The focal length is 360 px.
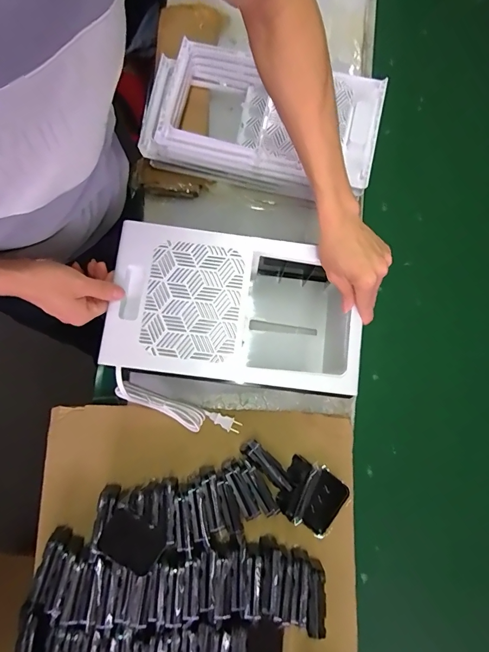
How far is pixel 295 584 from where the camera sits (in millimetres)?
509

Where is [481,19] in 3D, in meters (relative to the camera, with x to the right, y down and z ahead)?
(0.530, -0.684, 0.807)

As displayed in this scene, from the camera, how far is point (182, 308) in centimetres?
48.7

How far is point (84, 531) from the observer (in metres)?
0.553

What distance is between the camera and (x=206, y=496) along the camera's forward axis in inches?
20.70

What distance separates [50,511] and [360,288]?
0.561 meters

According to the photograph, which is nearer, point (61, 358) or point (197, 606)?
point (197, 606)

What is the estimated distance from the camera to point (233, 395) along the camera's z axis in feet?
2.035

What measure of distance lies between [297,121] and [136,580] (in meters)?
0.632

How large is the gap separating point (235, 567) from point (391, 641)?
0.986 ft

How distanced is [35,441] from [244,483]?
4.044 ft

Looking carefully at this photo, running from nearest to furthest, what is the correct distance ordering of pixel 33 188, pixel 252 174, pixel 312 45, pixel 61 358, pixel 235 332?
pixel 33 188 < pixel 312 45 < pixel 235 332 < pixel 252 174 < pixel 61 358

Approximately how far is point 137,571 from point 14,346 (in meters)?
1.403

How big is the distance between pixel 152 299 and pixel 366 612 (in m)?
0.607

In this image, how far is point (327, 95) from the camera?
398 mm

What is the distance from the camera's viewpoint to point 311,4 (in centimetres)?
36.7

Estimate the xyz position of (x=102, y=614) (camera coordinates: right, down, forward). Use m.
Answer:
(-0.194, 0.393, 0.492)

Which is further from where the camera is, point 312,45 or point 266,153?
point 266,153

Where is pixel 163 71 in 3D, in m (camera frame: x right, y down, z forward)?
(-0.146, -0.459, 0.653)

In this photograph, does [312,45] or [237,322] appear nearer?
[312,45]

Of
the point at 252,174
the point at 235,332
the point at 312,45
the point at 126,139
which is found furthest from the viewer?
the point at 252,174

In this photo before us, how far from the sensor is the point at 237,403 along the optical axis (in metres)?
0.611

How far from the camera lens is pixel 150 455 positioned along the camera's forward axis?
594 mm
